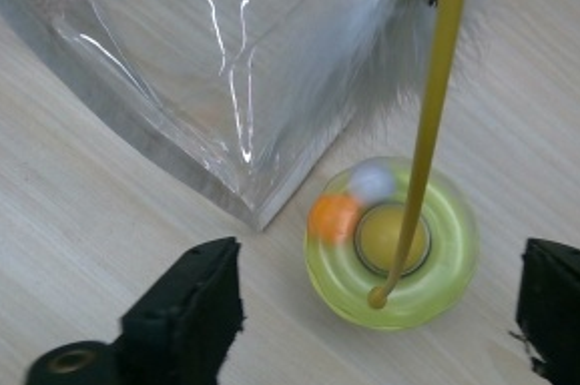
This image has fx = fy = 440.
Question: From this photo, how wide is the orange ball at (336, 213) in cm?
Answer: 2.3 cm.

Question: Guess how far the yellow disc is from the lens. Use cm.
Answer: 20.5 cm.

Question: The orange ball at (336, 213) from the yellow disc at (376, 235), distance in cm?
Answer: 2.2 cm.

